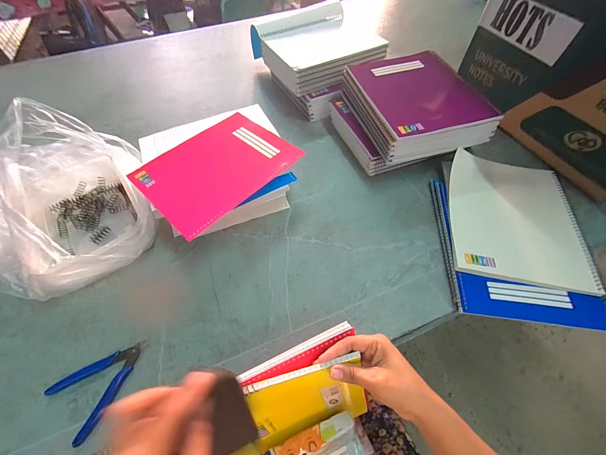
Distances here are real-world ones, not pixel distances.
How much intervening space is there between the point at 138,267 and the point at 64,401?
193mm

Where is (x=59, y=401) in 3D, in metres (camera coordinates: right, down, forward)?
(-0.323, 0.230, 0.348)

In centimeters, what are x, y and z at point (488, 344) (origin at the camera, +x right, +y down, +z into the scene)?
(80.4, 50.6, 113.9)

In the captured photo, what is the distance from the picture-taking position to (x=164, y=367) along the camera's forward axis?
1.197ft

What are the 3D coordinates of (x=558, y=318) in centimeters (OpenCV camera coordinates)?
(36.3, 12.9, 37.3)

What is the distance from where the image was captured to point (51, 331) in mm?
400

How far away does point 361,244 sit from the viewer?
45.6 centimetres

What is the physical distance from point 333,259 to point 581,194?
49.8 centimetres

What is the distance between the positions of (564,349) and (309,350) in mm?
1409

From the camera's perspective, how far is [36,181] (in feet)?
1.62

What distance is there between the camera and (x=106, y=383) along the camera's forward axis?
35.3cm

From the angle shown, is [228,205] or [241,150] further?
[241,150]

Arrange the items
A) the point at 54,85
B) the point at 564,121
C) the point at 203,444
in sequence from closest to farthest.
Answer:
the point at 203,444 → the point at 564,121 → the point at 54,85

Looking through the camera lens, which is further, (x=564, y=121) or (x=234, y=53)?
(x=234, y=53)

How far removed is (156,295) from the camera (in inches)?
16.52

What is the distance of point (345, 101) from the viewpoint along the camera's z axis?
1.954ft

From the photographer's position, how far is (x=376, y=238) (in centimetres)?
46.0

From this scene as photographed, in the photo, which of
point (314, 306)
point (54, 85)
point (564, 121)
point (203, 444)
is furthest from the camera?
point (54, 85)

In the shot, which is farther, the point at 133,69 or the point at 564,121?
the point at 133,69

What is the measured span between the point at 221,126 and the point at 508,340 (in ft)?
4.48

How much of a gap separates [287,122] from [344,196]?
28.2cm

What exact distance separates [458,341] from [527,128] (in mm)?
981

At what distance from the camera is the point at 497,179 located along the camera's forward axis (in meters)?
0.51
